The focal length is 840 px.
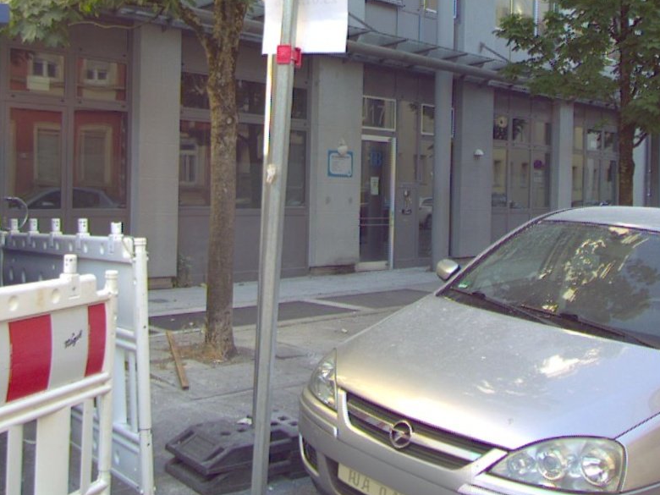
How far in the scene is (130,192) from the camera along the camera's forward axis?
431 inches

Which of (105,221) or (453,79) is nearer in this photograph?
(105,221)

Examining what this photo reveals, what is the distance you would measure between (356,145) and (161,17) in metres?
4.50

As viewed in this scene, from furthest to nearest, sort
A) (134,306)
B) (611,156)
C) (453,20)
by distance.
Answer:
1. (611,156)
2. (453,20)
3. (134,306)

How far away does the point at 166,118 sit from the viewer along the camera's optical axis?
1108cm

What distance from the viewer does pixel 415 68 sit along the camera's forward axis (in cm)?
1523

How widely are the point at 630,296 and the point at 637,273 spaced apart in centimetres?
14

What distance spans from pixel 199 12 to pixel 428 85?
9432 mm

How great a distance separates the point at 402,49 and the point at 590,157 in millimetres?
11942

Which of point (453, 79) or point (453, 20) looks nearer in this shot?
point (453, 20)

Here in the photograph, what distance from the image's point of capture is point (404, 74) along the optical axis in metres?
15.1

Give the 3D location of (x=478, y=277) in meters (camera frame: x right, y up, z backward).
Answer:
(0.75, -0.15, -4.39)

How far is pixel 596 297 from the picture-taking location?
12.9 ft

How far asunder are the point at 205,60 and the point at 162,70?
0.93 m

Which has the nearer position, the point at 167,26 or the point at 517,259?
the point at 517,259

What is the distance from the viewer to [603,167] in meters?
20.9

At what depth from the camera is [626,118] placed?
1121 centimetres

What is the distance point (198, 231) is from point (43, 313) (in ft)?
11.2

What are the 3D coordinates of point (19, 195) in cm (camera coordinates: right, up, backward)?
(-370, 60, -972)

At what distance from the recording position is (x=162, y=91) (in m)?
11.0

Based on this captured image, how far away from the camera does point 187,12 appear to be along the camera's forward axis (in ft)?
21.1

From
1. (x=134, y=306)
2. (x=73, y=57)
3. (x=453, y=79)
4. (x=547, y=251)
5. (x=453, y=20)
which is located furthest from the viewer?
(x=453, y=79)

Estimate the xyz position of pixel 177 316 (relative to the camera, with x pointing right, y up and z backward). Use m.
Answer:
(-1.62, -0.70, -8.82)
